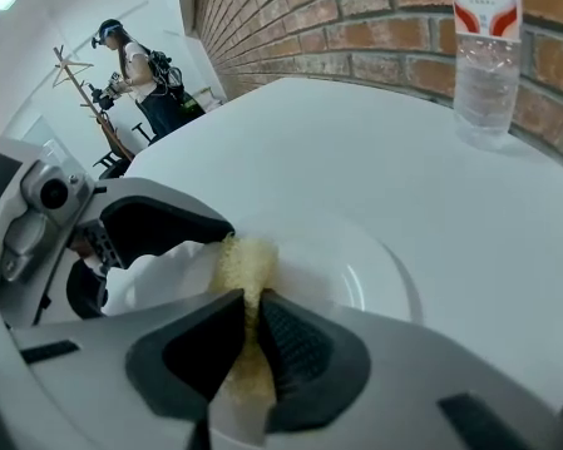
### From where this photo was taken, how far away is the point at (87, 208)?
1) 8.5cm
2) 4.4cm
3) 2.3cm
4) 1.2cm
1) 8.5cm

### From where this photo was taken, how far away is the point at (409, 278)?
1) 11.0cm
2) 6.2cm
1) 11.0cm

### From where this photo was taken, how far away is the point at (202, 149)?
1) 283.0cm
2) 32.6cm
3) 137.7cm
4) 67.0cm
2) 32.6cm

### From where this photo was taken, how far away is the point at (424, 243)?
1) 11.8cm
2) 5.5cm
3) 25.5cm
1) 11.8cm

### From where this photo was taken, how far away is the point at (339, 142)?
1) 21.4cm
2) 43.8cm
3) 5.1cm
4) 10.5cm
1) 21.4cm

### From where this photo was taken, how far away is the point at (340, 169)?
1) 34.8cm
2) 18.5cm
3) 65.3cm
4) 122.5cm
2) 18.5cm

